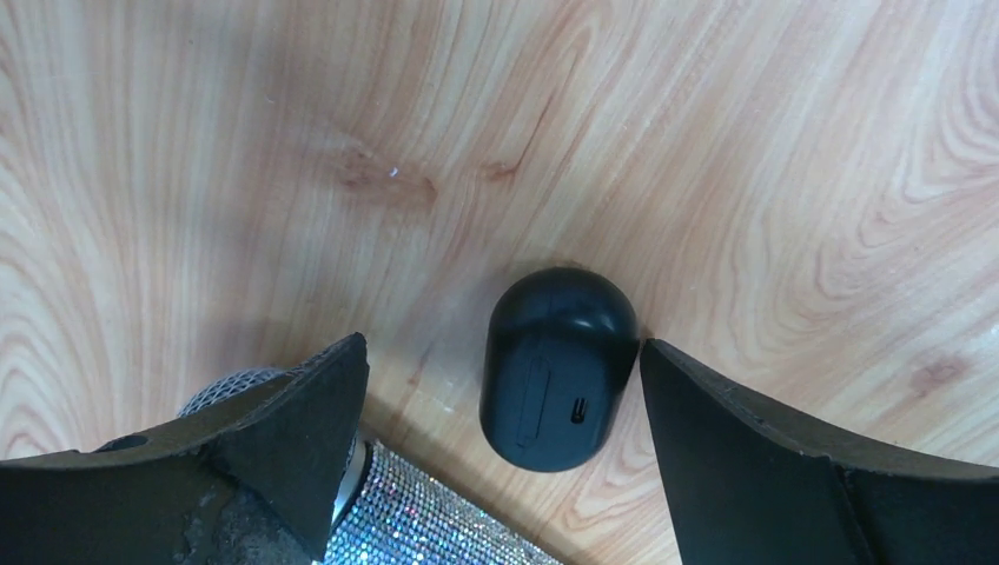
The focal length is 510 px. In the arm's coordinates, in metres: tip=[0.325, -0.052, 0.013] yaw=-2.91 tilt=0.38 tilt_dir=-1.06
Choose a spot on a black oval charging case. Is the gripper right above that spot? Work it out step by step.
Black oval charging case: pixel (563, 326)
Spot straight below the gripper: (503, 346)
Error right in the picture ≈ 0.016 m
Error up in the picture ≈ 0.021 m
Picture right, in the arm's axes = (cos(yaw), sin(yaw)) = (cos(-2.91), sin(-2.91)) = (-0.973, -0.230)
Picture up, in the arm's axes = (-sin(yaw), cos(yaw)) = (0.230, -0.973)
Move = error right × picture right + error up × picture up = 0.016 × (-0.973, -0.230) + 0.021 × (0.230, -0.973) = (-0.011, -0.024) m
Goal = tip + move = (0.325, -0.052) + (-0.011, -0.024) = (0.314, -0.076) m
Distance to move = √((-0.011)² + (-0.024)²) = 0.026 m
Lined up (within 0.02 m)? 0.026 ≥ 0.02, so no
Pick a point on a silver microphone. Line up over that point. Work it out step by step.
Silver microphone: pixel (407, 523)
Spot straight below the gripper: (503, 346)
Error right in the picture ≈ -0.026 m
Error up in the picture ≈ -0.048 m
Picture right, in the arm's axes = (cos(yaw), sin(yaw)) = (cos(-2.91), sin(-2.91)) = (-0.973, -0.230)
Picture up, in the arm's axes = (-sin(yaw), cos(yaw)) = (0.230, -0.973)
Move = error right × picture right + error up × picture up = -0.026 × (-0.973, -0.230) + (-0.048) × (0.230, -0.973) = (0.014, 0.053) m
Goal = tip + move = (0.325, -0.052) + (0.014, 0.053) = (0.339, 0.001) m
Distance to move = √(0.014² + 0.053²) = 0.055 m
Lined up already (within 0.02 m)? 0.055 ≥ 0.02, so no
